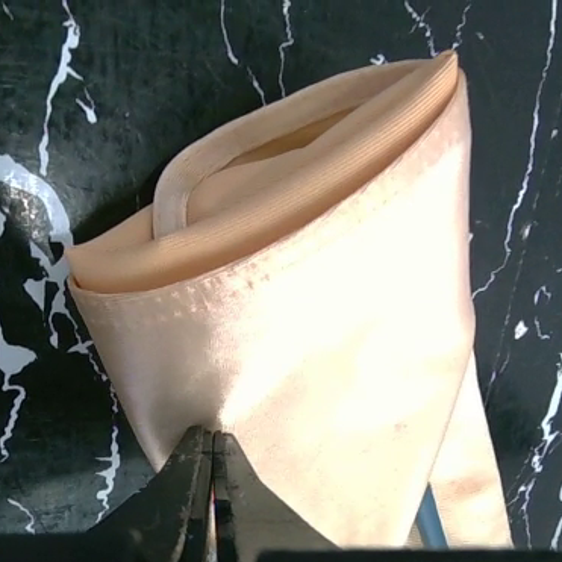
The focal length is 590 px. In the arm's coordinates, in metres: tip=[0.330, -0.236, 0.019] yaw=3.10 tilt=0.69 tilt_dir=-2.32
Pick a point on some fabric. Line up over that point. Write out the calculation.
Fabric: at (284, 306)
Spot straight below the gripper: (199, 431)
Gap right in the image: about 0.002 m
Gap up in the image: about 0.042 m
Image right, in the arm's axes = (cos(yaw), sin(yaw)) = (cos(3.10), sin(3.10)) = (-0.999, 0.042)
Image up, in the arm's axes = (-sin(yaw), cos(yaw)) = (-0.042, -0.999)
Move = gap right * image right + gap up * image up = 0.002 * (-0.999, 0.042) + 0.042 * (-0.042, -0.999) = (-0.004, -0.042) m
New position = tip + move = (0.330, -0.236) + (-0.004, -0.042) = (0.326, -0.278) m
Length of the move = sqrt((-0.004)^2 + (-0.042)^2) = 0.042 m
Already lined up (within 0.02 m)? 0.042 >= 0.02, so no
